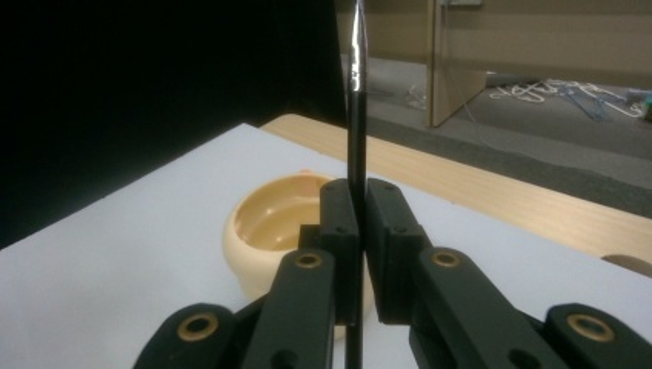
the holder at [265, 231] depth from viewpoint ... 0.27 metres
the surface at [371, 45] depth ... 1.86 metres
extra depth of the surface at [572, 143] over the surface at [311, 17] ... 0.42 metres
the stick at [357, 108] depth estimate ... 0.09 metres
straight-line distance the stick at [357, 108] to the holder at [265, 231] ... 0.20 metres
